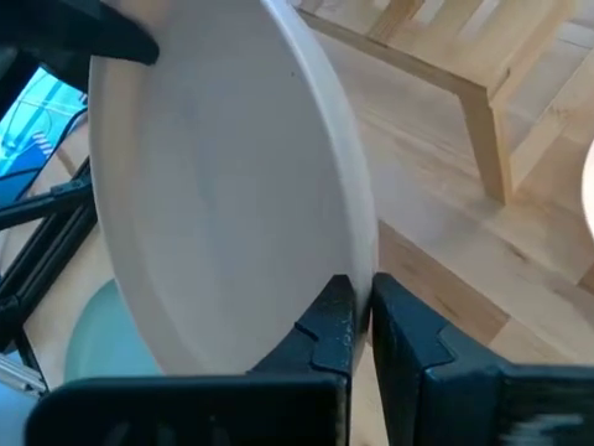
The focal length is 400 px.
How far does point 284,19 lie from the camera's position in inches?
3.79

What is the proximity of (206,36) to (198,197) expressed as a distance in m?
0.07

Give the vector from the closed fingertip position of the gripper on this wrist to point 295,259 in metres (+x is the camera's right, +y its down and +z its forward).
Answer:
(-0.018, -0.007, 0.024)

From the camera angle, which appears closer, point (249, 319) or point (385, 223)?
point (249, 319)

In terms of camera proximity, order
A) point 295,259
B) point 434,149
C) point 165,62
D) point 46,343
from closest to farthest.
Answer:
point 295,259 → point 165,62 → point 434,149 → point 46,343

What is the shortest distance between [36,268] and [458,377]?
0.64 meters

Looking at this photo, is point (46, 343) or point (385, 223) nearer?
point (385, 223)

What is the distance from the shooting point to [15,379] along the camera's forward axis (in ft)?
1.67

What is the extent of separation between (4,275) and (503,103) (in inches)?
26.06

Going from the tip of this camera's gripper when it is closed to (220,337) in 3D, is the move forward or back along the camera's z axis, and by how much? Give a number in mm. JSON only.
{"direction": "forward", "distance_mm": 64}

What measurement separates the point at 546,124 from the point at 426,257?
0.14 meters

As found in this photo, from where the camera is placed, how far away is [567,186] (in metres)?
0.28

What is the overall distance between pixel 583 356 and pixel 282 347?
27.8 cm

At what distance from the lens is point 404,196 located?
1.143 ft

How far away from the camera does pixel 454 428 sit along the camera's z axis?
50 mm

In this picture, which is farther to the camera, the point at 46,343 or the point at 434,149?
the point at 46,343

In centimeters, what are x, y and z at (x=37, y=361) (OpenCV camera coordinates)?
(-33.3, 17.8, 53.4)

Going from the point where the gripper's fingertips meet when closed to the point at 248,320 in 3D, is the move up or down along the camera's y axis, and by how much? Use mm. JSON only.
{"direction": "down", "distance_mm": 19}

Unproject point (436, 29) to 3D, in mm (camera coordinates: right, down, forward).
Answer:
(66, -91, 183)

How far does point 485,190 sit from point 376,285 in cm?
25.1

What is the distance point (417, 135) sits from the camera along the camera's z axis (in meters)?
0.36

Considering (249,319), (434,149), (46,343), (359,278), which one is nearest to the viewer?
(359,278)

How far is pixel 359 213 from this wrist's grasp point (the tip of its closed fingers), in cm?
2.5

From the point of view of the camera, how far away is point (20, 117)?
7.031 ft

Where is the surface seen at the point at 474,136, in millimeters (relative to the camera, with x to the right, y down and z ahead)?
(102, -49, 224)

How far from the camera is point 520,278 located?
28.5cm

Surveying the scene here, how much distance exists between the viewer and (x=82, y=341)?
48.6 centimetres
